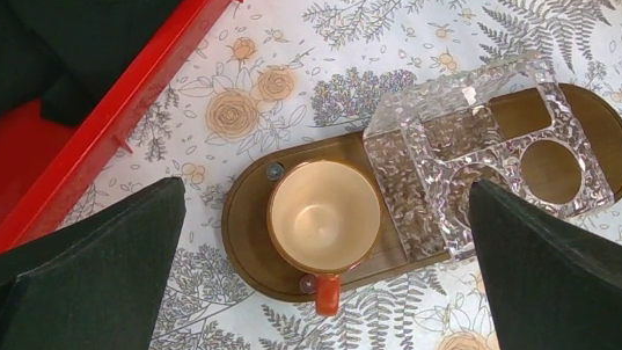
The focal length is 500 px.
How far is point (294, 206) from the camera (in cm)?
27.5
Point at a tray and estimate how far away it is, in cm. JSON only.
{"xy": [269, 275], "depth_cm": 31.0}
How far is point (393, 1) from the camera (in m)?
0.425
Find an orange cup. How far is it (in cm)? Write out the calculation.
Pixel: (323, 203)
Endpoints: (296, 266), (353, 167)
Size in the image = sqrt((353 - 296)^2 + (266 - 167)^2) = 114 px
Real size ≈ 6.3 cm
Depth = focal length * real size / size in the image = 500 * 6.3 / 114 = 27.6 cm
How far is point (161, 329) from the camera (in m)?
0.317
